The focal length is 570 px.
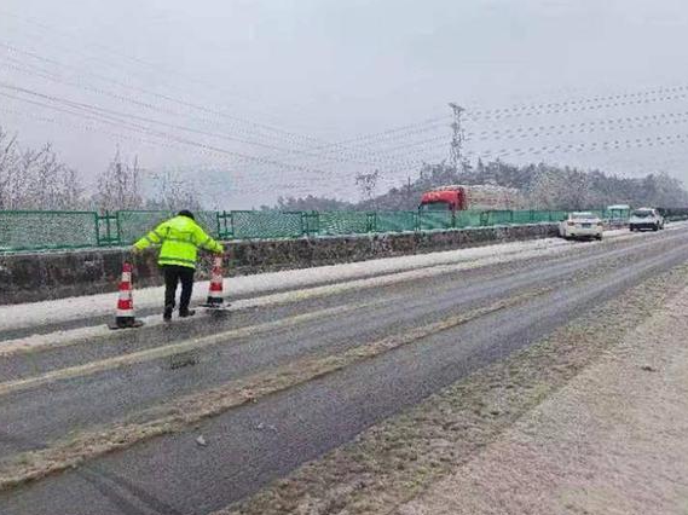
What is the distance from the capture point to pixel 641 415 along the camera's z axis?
446 cm

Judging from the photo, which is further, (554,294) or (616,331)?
(554,294)

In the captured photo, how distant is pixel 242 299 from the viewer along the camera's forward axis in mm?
11608

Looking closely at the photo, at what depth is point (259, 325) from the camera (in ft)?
27.8

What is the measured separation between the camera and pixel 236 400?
494cm

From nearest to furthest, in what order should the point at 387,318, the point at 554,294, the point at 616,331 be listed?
the point at 616,331 < the point at 387,318 < the point at 554,294

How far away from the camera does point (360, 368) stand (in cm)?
600

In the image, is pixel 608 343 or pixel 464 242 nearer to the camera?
pixel 608 343

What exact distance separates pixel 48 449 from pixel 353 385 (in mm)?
2579

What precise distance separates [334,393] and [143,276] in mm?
10310

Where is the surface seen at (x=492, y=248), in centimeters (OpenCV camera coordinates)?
(740, -45, 2815)

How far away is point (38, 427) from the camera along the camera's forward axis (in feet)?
14.3

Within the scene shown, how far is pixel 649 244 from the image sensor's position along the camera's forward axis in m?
26.3

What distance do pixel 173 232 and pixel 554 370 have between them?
6.20 m

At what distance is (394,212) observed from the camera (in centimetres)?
2575

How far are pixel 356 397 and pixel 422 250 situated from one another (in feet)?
69.6

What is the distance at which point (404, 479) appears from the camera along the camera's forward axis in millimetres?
3402

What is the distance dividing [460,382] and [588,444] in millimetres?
1594

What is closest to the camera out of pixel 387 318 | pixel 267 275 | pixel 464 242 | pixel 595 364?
pixel 595 364

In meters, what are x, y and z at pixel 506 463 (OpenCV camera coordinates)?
(1.04, 1.32, 3.59)

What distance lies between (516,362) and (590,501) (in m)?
2.97

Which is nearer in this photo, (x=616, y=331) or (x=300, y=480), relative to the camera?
(x=300, y=480)

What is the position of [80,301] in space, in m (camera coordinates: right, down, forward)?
(-5.35, 0.90, 11.64)
